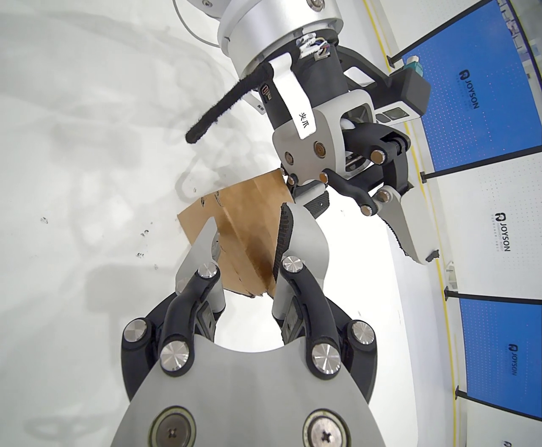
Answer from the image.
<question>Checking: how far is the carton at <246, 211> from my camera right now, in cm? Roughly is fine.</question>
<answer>It's roughly 15 cm from the lens.</answer>
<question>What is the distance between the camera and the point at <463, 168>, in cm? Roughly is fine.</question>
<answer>That's 193 cm.</answer>
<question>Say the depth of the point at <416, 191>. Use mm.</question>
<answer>113 mm.</answer>
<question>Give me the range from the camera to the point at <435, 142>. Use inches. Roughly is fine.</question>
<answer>Somewhere near 81 in.</answer>
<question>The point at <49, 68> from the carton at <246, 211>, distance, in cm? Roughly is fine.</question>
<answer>About 22 cm, straight-line.</answer>
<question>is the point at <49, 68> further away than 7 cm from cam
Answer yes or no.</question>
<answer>Yes.</answer>
